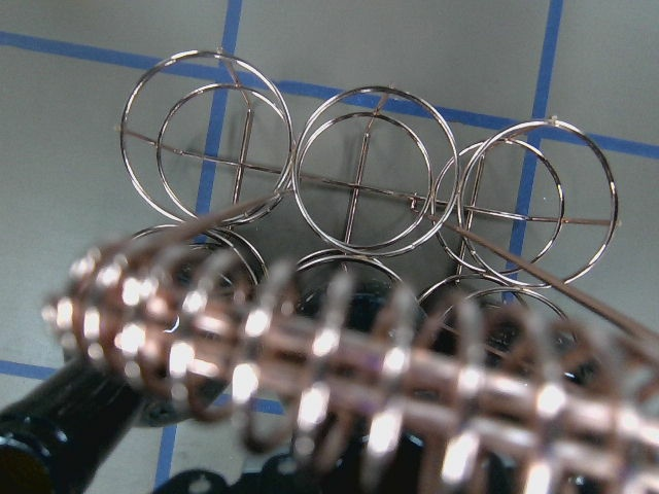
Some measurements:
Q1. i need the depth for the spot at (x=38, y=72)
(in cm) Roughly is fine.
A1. 34 centimeters

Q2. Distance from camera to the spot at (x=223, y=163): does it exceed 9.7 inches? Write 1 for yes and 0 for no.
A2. 1

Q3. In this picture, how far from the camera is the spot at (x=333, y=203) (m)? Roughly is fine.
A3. 0.35 meters

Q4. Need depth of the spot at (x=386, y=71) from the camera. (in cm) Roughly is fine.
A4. 35 centimeters

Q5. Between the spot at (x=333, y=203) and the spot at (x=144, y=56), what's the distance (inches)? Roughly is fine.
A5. 7 inches

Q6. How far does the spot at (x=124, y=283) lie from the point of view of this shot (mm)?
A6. 135 millimeters

